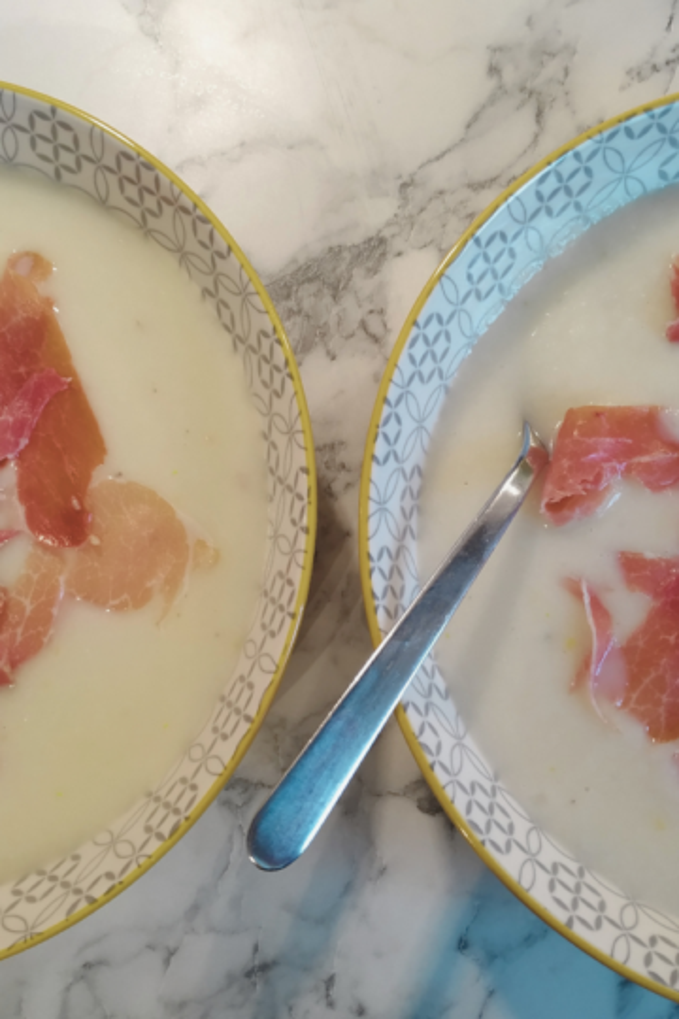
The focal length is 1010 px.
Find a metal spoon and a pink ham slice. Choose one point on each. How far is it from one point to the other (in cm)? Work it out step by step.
Metal spoon: at (383, 680), depth ≈ 24.7 cm
Pink ham slice: at (600, 650), depth ≈ 27.4 cm
Offset in the image plane ≈ 6.0 cm
Depth offset = 27.4 - 24.7 = 2.7 cm
Total distance = √(offset in the image plane² + depth offset²) = √(6.0² + 2.7²) = 6.6 cm
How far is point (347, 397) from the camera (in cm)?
31.4
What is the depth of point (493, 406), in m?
0.285
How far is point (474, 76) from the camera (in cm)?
32.3
